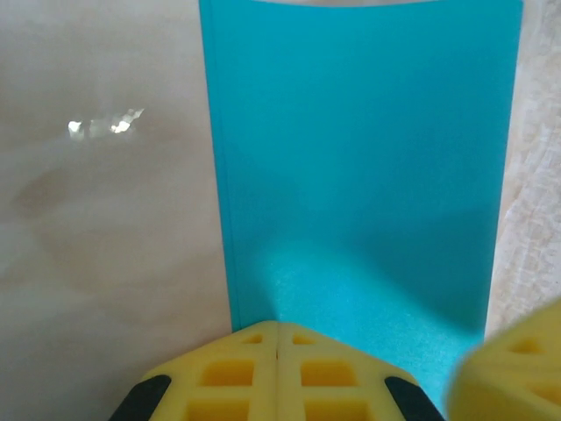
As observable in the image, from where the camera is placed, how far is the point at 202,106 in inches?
2.55

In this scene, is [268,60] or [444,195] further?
[444,195]

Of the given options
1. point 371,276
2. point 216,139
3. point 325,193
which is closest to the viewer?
point 216,139

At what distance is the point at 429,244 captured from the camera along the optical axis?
0.428 feet

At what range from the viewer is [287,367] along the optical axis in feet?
0.218

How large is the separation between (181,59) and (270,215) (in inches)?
1.47

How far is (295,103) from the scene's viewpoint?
0.077m

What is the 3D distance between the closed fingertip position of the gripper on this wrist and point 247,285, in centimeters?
2.2

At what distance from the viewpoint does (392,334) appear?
0.421 ft

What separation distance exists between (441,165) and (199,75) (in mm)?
95

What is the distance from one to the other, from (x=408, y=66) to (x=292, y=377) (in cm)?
8.8

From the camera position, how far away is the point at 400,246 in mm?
118

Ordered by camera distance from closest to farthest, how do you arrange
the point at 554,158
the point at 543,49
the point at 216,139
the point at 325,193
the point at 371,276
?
the point at 216,139 < the point at 325,193 < the point at 371,276 < the point at 543,49 < the point at 554,158

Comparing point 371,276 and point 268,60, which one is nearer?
point 268,60

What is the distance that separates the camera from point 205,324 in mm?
78

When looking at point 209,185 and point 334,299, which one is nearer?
point 209,185

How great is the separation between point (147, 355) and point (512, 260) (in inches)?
10.06

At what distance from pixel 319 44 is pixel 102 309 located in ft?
0.232

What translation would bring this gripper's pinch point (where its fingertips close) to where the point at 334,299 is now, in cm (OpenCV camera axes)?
(1.7, -0.9, 0.9)

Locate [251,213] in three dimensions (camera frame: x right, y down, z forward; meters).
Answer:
(-0.005, 0.000, 0.077)

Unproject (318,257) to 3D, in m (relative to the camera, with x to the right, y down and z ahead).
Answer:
(0.012, 0.012, 0.094)

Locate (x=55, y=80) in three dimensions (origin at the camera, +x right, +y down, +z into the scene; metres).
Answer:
(-0.032, -0.019, 0.049)

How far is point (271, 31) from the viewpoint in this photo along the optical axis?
0.069 metres

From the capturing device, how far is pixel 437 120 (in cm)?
11.4

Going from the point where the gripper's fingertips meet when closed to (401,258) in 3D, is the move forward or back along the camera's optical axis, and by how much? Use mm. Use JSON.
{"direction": "forward", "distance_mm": 27}

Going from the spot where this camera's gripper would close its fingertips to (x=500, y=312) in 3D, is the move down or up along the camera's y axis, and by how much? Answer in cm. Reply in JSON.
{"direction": "down", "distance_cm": 3.9}

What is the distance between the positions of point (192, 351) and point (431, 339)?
4.55 inches
